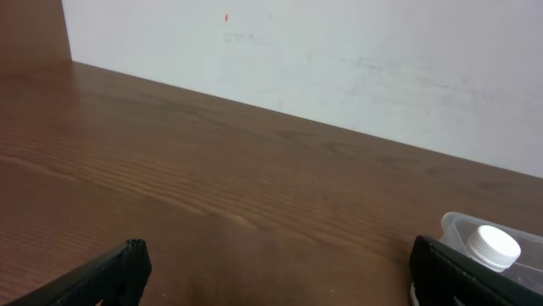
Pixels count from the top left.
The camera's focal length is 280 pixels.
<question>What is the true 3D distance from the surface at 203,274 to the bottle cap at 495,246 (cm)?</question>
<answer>Looks like 24.7 centimetres.</answer>
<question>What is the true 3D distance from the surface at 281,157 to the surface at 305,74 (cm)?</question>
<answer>Looks like 21.7 centimetres.</answer>
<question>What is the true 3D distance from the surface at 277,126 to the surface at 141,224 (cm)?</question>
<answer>Looks like 34.2 centimetres.</answer>
